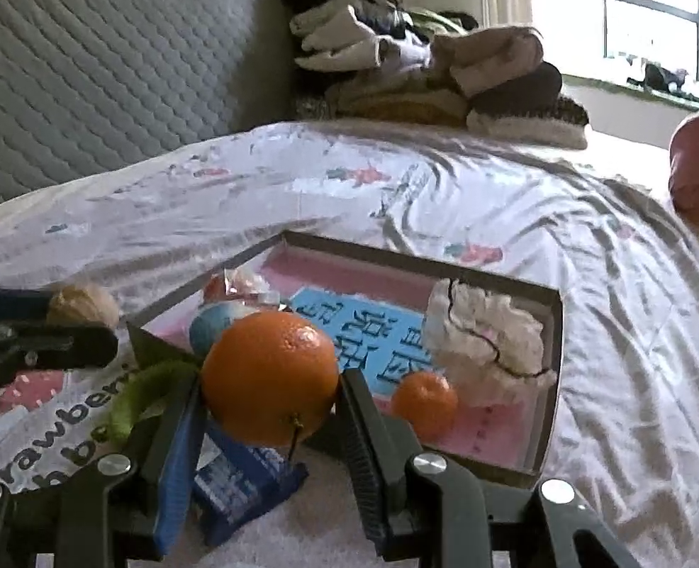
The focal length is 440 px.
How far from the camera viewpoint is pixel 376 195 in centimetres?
65.8

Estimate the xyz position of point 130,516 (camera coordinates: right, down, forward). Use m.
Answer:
(-0.038, 0.044, 0.064)

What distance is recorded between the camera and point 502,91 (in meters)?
1.14

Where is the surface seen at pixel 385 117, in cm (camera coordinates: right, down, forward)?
(12.8, -53.2, 133.4)

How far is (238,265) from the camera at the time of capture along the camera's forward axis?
1.385 ft

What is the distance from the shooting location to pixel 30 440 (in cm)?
21.9

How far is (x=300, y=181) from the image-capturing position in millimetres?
708

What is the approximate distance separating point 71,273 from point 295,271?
0.839 ft

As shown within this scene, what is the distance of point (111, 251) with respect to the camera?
47.5 centimetres

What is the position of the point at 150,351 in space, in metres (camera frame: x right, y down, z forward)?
(-0.146, 0.052, 0.297)

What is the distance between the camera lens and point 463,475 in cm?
7.9

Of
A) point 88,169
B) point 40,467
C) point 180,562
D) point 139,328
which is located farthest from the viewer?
point 88,169

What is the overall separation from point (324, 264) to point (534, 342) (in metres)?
0.25

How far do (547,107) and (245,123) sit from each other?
928 millimetres

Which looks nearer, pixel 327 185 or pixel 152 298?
pixel 152 298

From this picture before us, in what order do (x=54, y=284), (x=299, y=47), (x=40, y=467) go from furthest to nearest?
1. (x=299, y=47)
2. (x=54, y=284)
3. (x=40, y=467)

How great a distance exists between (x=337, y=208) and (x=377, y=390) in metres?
0.36

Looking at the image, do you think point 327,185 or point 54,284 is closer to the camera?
point 54,284

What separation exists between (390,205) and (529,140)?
30.07 inches

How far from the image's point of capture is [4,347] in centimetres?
10.7

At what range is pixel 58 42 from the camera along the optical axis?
0.66m

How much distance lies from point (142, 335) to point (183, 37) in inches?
40.14

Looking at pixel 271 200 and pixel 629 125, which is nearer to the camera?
pixel 271 200
